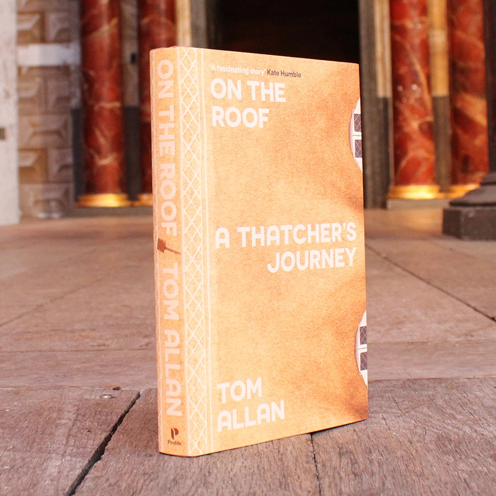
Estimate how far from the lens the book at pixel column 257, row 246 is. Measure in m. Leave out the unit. 0.61
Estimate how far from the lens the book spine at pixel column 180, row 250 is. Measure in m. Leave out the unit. 0.59
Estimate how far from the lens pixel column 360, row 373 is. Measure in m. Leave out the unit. 0.65
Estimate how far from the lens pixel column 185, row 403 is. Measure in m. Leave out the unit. 0.59
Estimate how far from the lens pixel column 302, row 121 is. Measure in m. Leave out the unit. 0.62
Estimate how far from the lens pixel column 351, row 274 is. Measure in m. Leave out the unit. 0.65
